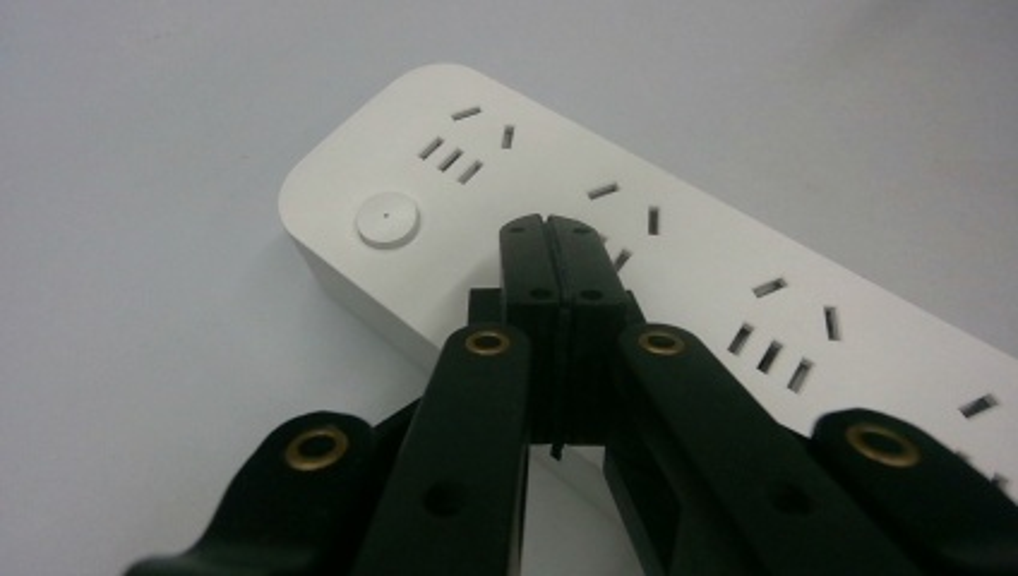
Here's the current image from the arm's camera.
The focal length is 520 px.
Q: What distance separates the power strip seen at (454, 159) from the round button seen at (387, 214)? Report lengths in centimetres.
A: 2.4 centimetres.
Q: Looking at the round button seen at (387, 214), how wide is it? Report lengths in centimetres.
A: 1.4 centimetres.
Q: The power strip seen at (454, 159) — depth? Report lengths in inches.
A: 5.2 inches.
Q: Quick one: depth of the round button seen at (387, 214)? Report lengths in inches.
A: 4.7 inches.
